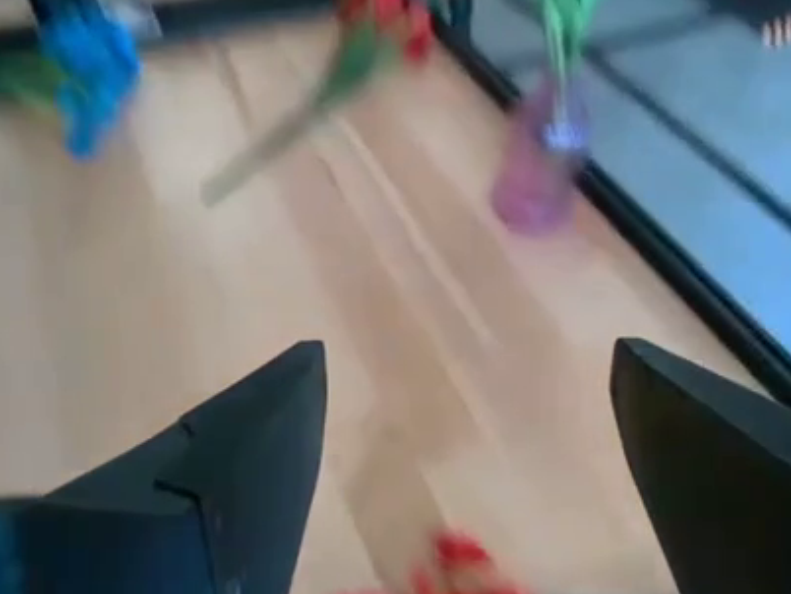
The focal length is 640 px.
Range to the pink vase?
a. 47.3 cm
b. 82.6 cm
a
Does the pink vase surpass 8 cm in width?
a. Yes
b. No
b
